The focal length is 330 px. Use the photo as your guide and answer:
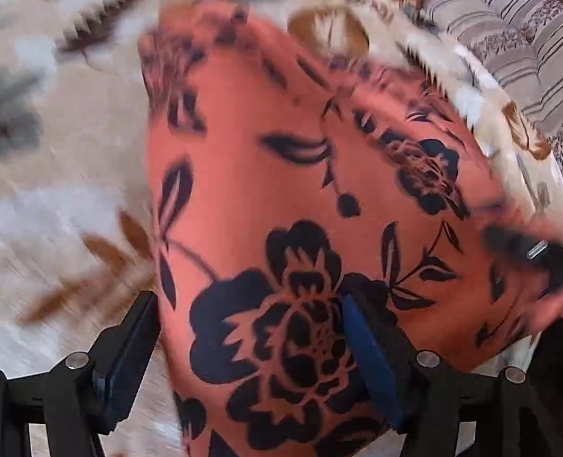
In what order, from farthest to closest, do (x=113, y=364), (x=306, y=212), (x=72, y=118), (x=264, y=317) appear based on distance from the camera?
(x=72, y=118) → (x=306, y=212) → (x=264, y=317) → (x=113, y=364)

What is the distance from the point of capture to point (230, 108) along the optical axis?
0.431 feet

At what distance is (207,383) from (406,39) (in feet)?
1.62

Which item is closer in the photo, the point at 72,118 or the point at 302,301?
the point at 302,301

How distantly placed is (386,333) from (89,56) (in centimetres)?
27.7

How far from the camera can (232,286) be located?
0.10 m

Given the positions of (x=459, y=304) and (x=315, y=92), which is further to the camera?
(x=315, y=92)

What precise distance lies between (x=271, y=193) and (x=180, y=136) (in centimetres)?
4.5

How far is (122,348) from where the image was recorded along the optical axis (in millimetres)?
77

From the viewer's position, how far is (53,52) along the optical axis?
194mm

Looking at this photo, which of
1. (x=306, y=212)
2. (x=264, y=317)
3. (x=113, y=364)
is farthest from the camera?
(x=306, y=212)

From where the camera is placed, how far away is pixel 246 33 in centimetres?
17.2

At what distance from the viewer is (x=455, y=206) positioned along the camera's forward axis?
0.17 meters

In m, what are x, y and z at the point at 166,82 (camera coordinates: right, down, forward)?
(-0.055, -0.071, 0.140)

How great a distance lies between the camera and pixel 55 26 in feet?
0.69

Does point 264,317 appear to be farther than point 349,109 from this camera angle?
No

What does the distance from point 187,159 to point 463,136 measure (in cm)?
20.3

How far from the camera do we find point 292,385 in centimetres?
9.3

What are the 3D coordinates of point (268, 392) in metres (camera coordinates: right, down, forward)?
(-0.003, 0.050, 0.089)

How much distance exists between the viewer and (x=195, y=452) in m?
0.08

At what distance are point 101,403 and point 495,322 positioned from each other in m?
0.17

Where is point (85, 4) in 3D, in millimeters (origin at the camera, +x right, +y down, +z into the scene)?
(-205, -242, 240)

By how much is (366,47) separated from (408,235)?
1.035ft
